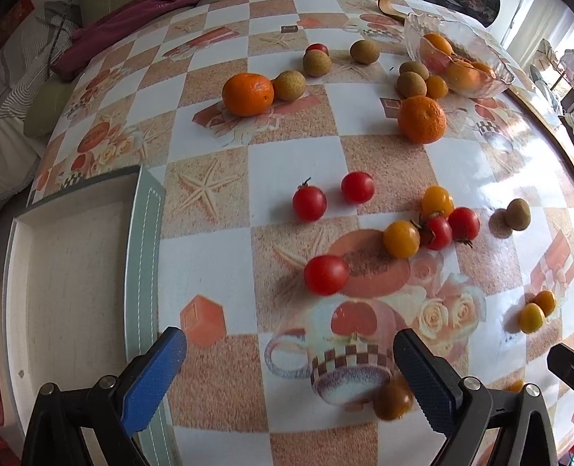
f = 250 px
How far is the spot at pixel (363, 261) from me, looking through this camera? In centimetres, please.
13.9 cm
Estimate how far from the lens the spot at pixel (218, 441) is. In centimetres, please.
11.0 cm
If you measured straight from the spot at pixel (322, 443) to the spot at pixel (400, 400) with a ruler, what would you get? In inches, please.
2.2 in
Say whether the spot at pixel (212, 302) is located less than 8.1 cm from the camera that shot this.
No
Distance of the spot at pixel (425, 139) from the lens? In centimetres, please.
14.7 cm
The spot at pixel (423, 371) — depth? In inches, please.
2.8 in
